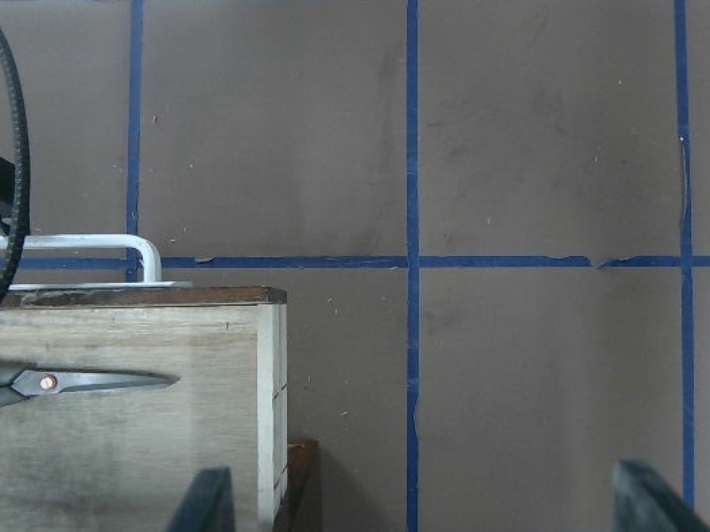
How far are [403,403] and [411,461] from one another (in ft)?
0.165

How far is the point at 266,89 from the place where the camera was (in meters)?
0.549

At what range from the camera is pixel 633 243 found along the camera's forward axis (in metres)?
0.541

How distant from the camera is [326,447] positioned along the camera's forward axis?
0.545m

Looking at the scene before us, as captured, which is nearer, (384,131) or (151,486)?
(151,486)

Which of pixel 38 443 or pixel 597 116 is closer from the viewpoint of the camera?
pixel 38 443

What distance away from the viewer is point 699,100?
0.540m

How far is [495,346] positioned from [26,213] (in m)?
0.373

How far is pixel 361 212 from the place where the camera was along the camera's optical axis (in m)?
0.546

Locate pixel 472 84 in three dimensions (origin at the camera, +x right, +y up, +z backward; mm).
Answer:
(103, 160, -545)

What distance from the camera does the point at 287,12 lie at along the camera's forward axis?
1.800 feet

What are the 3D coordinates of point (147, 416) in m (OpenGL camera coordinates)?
(-0.119, -0.086, -0.363)

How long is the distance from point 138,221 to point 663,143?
0.466 meters

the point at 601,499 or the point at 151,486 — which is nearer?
the point at 151,486

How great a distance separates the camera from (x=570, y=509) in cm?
54.0

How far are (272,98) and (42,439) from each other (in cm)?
32.6

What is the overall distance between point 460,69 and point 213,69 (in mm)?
217

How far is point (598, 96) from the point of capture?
0.542 meters

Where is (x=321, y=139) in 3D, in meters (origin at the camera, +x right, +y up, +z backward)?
(-0.029, 0.111, -0.547)

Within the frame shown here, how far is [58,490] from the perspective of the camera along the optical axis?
36.4 cm

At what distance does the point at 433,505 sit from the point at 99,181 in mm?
405
